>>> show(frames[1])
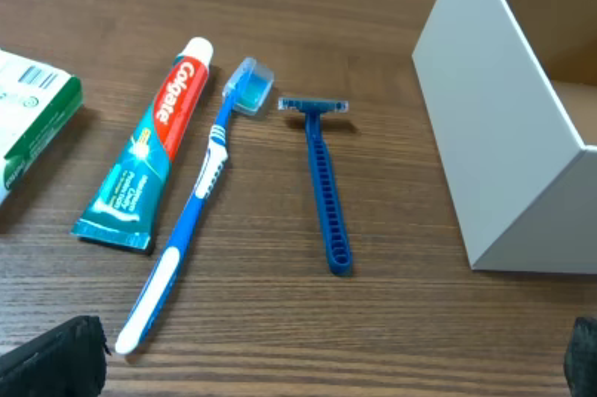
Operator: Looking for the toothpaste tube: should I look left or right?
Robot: left
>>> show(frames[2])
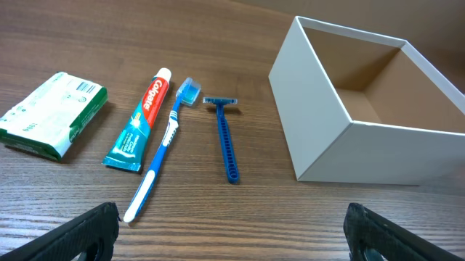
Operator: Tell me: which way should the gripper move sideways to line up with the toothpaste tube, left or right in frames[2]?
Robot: left
